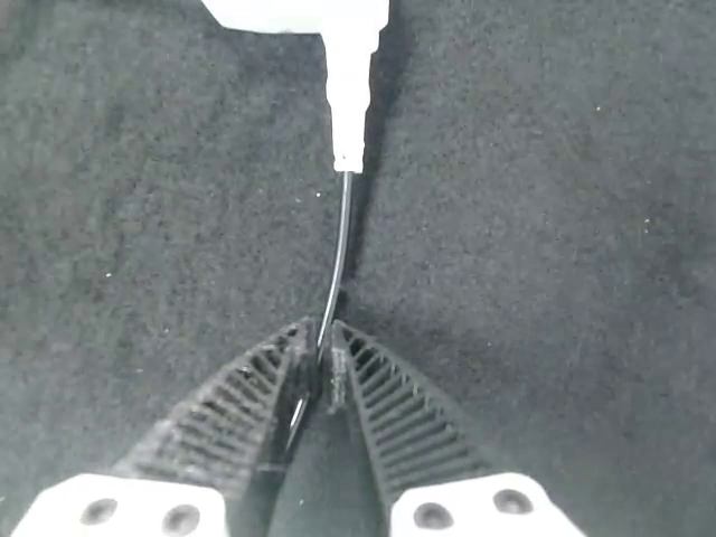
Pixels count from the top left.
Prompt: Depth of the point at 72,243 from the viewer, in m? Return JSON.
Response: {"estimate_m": 0.138}

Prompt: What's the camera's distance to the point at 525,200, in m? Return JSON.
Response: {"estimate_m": 0.144}

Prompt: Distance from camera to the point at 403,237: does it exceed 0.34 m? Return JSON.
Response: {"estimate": false}

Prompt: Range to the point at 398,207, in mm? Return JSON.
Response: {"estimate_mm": 142}

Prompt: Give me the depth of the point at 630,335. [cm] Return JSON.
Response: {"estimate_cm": 14.2}

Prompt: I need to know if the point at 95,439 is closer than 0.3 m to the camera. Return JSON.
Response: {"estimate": true}

